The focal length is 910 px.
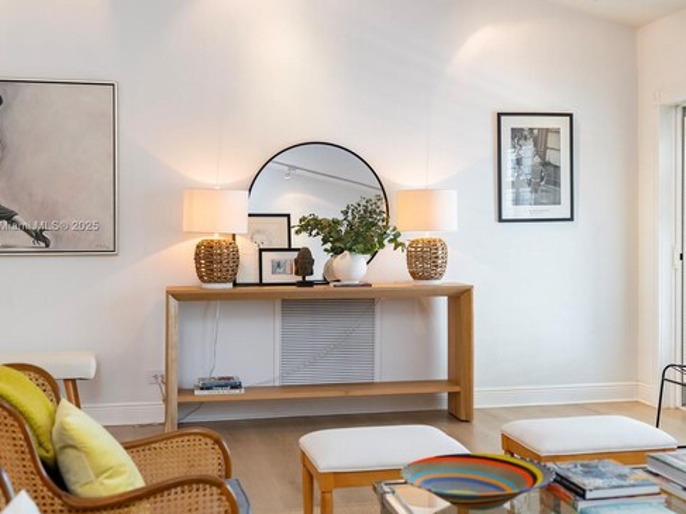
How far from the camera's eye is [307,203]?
559 centimetres

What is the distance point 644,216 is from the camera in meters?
5.99

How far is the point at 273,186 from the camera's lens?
18.2 ft

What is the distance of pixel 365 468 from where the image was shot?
2943 mm

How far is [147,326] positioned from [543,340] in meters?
2.54

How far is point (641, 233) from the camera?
602 centimetres

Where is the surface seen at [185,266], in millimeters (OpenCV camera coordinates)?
(-947, 58, 5480)

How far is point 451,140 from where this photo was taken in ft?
19.0

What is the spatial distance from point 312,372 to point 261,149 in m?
1.41

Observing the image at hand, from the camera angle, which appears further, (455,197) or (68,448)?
(455,197)

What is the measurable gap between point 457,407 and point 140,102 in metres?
2.66

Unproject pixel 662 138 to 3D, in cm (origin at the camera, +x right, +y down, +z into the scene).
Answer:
(206, -76, 576)

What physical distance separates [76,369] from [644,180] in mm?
3759

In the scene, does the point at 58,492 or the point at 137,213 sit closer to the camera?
the point at 58,492

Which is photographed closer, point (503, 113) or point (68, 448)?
point (68, 448)

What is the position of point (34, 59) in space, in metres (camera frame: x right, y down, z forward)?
(-1.80, -1.15, 5.31)

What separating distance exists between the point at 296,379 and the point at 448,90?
2.08 metres

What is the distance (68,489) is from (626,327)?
14.9 feet

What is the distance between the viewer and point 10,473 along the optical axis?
2.27 m

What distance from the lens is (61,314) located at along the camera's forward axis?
5381 mm

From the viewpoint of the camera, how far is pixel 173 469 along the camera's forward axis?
2.88m
